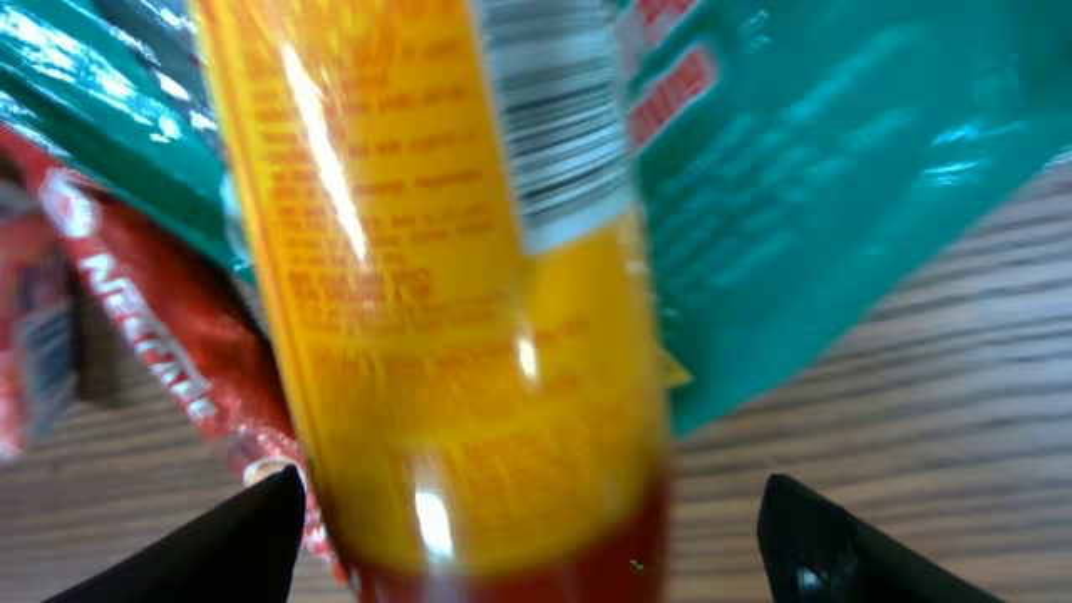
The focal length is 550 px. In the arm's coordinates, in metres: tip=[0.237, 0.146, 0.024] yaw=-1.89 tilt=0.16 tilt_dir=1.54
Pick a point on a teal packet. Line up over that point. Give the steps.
Teal packet: at (843, 123)
Going straight down, the gripper lands at: (557, 372)
Error right in the picture ≈ 0.046 m
Error up in the picture ≈ 0.061 m
Picture right, in the arm's axes = (cos(yaw), sin(yaw)) = (cos(-1.89), sin(-1.89)) = (-0.314, -0.949)
Picture up, in the arm's axes = (-sin(yaw), cos(yaw)) = (0.949, -0.314)
Move = error right × picture right + error up × picture up = 0.046 × (-0.314, -0.949) + 0.061 × (0.949, -0.314) = (0.043, -0.063) m
Goal = tip + move = (0.237, 0.146) + (0.043, -0.063) = (0.280, 0.083) m
Length of the move = √(0.043² + (-0.063)²) = 0.076 m
Lined up already (within 0.02 m)? 0.076 ≥ 0.02, so no
